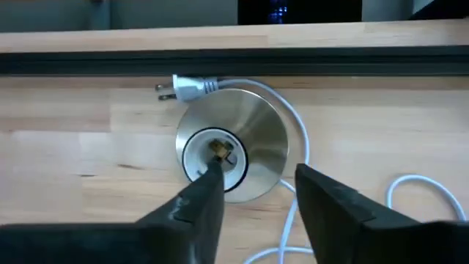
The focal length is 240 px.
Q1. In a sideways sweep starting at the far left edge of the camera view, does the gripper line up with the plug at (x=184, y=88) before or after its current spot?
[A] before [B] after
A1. [A]

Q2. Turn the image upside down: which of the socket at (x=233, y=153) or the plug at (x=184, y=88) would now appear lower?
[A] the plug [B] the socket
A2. [A]

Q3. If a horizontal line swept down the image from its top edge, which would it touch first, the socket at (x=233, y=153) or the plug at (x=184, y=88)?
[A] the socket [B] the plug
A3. [B]

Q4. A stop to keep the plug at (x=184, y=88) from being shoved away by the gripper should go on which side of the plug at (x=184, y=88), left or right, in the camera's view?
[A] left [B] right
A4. [A]

